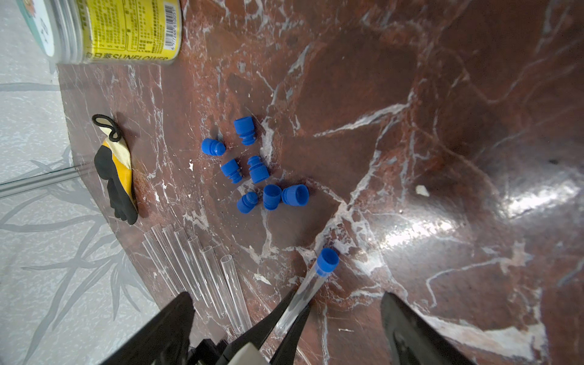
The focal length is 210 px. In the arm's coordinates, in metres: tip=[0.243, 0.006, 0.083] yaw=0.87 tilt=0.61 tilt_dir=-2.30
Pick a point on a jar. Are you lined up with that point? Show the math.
Jar: pixel (82, 31)
Going straight down, the gripper lands at: (347, 216)
Gap right in the picture ≈ -0.172 m
Gap up in the picture ≈ 0.114 m
Picture right, in the arm's axes = (cos(yaw), sin(yaw)) = (cos(0.87), sin(0.87)) = (0.645, 0.764)
Picture up, in the arm's axes = (-sin(yaw), cos(yaw)) = (-0.764, 0.645)
Move = gap right * picture right + gap up * picture up = -0.172 * (0.645, 0.764) + 0.114 * (-0.764, 0.645) = (-0.198, -0.058) m
Target = tip + move = (0.243, 0.006) + (-0.198, -0.058) = (0.045, -0.052) m
Distance to move = sqrt((-0.198)^2 + (-0.058)^2) = 0.206 m
Lined up (within 0.02 m)? 0.206 >= 0.02, so no
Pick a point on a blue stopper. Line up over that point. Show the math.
Blue stopper: pixel (295, 194)
Going straight down, the gripper lands at: (347, 216)
Gap right in the picture ≈ -0.036 m
Gap up in the picture ≈ 0.014 m
Picture right, in the arm's axes = (cos(yaw), sin(yaw)) = (cos(0.87), sin(0.87)) = (0.645, 0.764)
Picture up, in the arm's axes = (-sin(yaw), cos(yaw)) = (-0.764, 0.645)
Move = gap right * picture right + gap up * picture up = -0.036 * (0.645, 0.764) + 0.014 * (-0.764, 0.645) = (-0.034, -0.018) m
Target = tip + move = (0.243, 0.006) + (-0.034, -0.018) = (0.209, -0.012) m
Distance to move = sqrt((-0.034)^2 + (-0.018)^2) = 0.038 m
Lined up before moving (within 0.02 m)? 0.038 >= 0.02, so no
